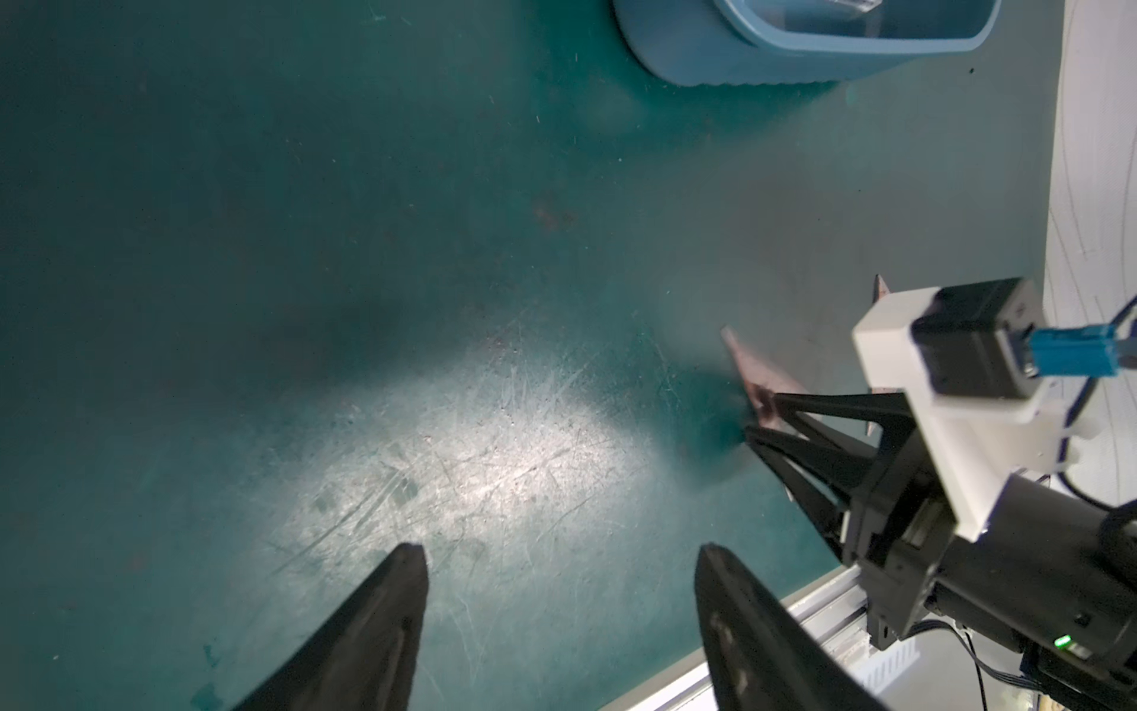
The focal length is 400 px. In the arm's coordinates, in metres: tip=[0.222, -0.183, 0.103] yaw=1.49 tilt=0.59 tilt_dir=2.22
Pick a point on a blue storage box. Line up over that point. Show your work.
Blue storage box: pixel (738, 58)
Going straight down, the gripper lands at: (470, 449)
Error right in the image ≈ 0.113 m
Error up in the image ≈ 0.162 m
Image right, in the arm's axes = (cos(yaw), sin(yaw)) = (cos(1.49), sin(1.49)) = (0.081, 0.997)
Image up, in the arm's axes = (-sin(yaw), cos(yaw)) = (-0.997, 0.081)
Move = error right × image right + error up × image up = 0.113 × (0.081, 0.997) + 0.162 × (-0.997, 0.081) = (-0.152, 0.126) m
Goal = tip + move = (0.222, -0.183) + (-0.152, 0.126) = (0.070, -0.057) m
Length of the move = √((-0.152)² + 0.126²) = 0.197 m
Lined up before the move (within 0.02 m)? 0.197 ≥ 0.02, so no
